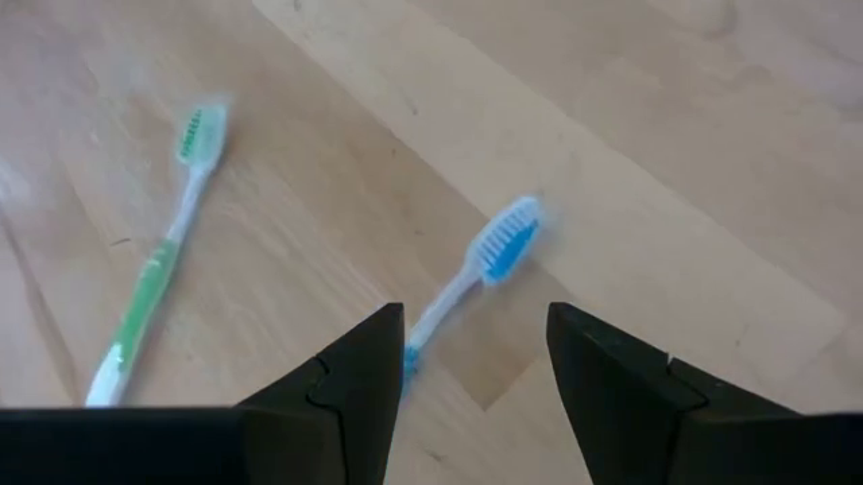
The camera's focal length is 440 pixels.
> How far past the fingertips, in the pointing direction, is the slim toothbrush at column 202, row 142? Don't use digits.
ten centimetres
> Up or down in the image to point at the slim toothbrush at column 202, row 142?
up
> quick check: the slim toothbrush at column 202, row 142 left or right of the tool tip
left
